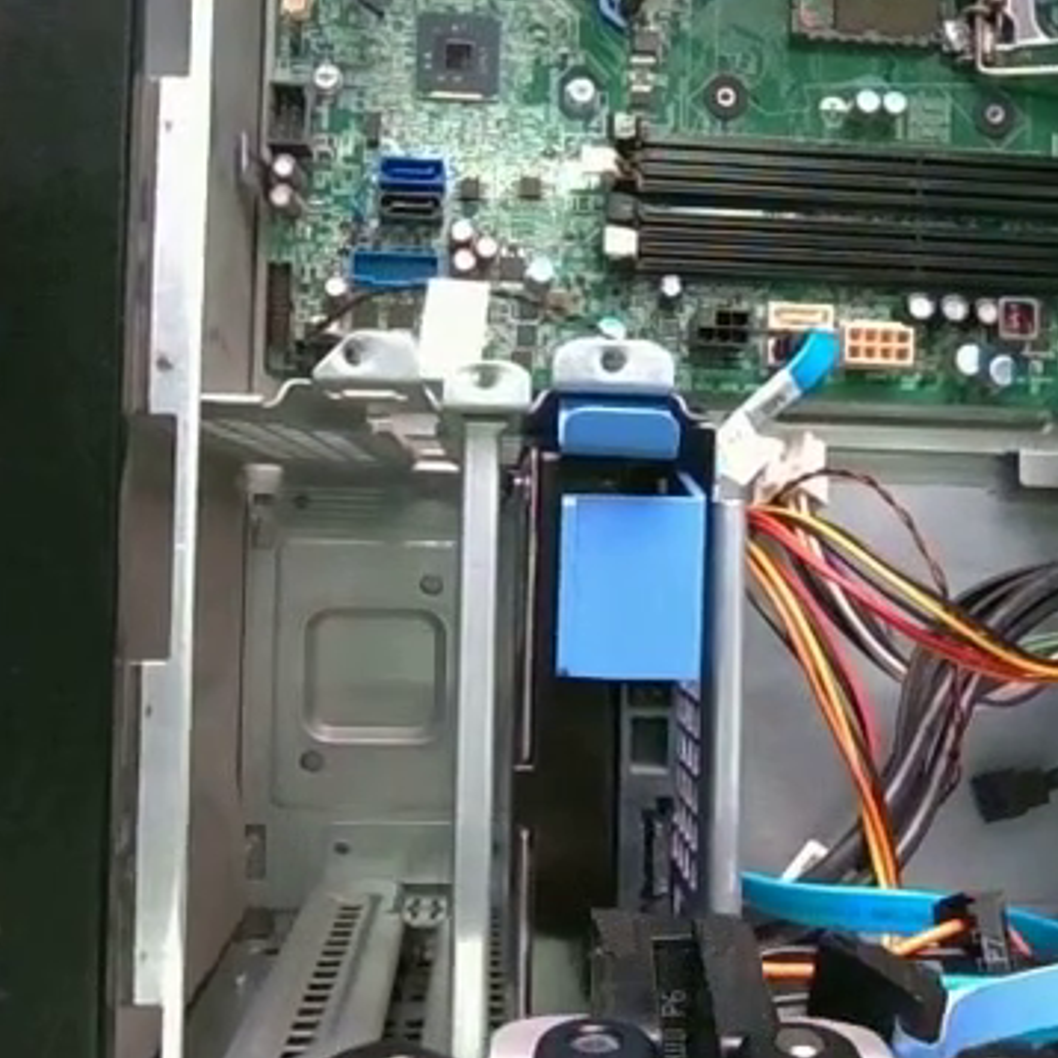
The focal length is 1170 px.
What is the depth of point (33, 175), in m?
0.145
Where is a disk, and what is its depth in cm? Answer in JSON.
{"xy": [625, 583], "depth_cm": 16.6}
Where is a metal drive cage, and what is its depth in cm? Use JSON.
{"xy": [347, 669], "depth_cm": 31.6}
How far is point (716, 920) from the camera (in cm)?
14.4
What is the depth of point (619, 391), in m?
0.166
